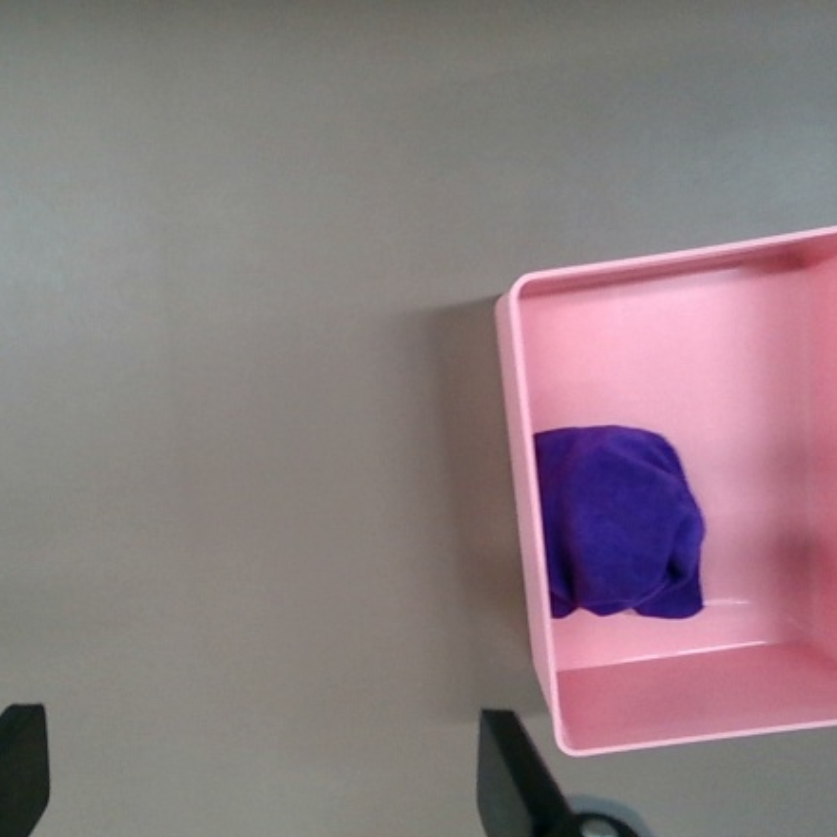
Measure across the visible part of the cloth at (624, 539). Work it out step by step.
Actual span ≈ 13.4 cm
Endpoints: (613, 425), (631, 610)
Span in the image = √((631 - 613)² + (610 - 425)²) = 186 px
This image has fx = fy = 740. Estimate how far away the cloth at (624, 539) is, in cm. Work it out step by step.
Distance from the camera = focal length · actual span / span in the image = 740 · 13.4 / 186 = 53.3 cm
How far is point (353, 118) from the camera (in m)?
0.52
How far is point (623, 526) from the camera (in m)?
0.52
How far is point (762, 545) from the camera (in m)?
0.56
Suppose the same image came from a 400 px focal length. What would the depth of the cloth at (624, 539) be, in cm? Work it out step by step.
Distance from the camera = focal length · actual span / span in the image = 400 · 13.4 / 186 = 28.8 cm
